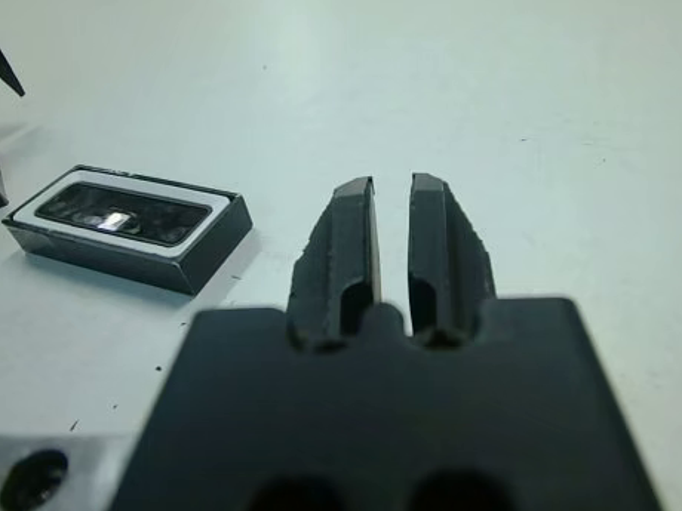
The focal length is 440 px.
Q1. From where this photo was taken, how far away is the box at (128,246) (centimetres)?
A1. 19.2 cm

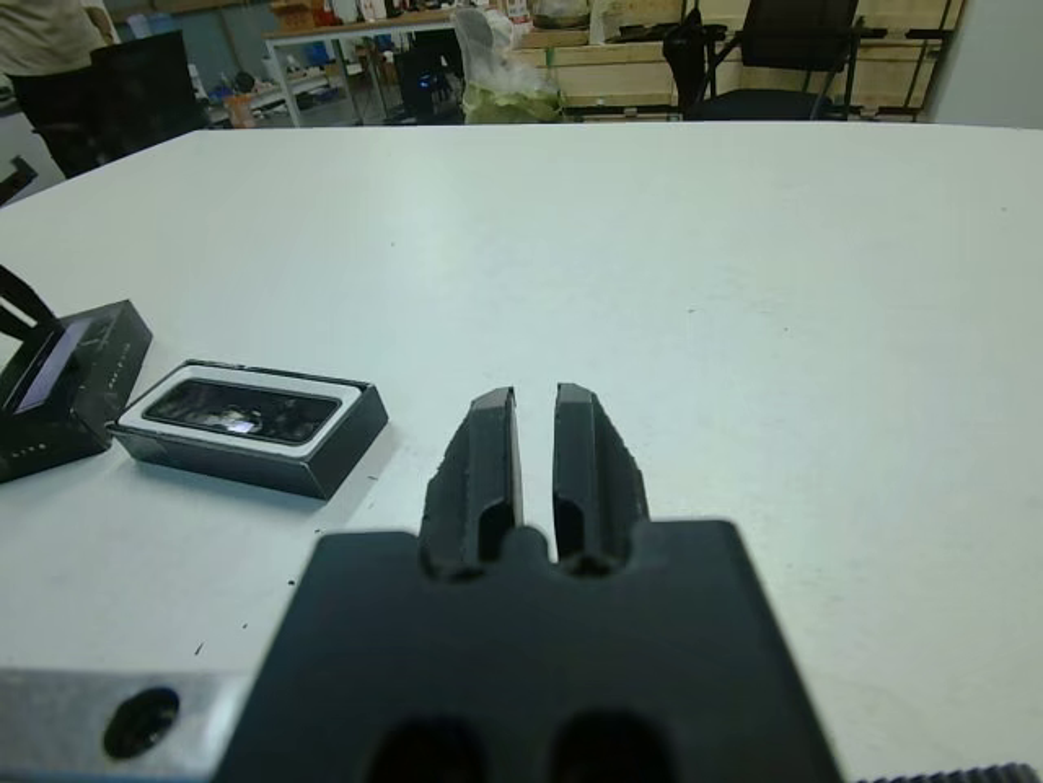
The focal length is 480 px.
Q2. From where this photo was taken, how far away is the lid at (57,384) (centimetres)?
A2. 22.3 cm

